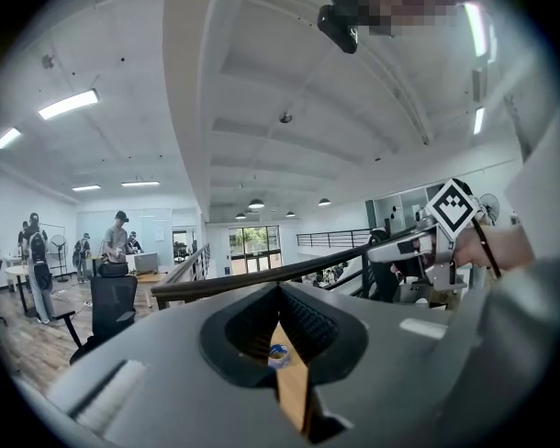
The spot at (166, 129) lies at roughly 2.37 m from the camera.
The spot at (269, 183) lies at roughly 6.59 m from the camera.
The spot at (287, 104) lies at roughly 2.37 m from the camera.
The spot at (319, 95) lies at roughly 2.12 m from the camera.
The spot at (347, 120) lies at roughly 2.83 m from the camera.
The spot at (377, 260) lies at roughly 0.23 m from the camera.
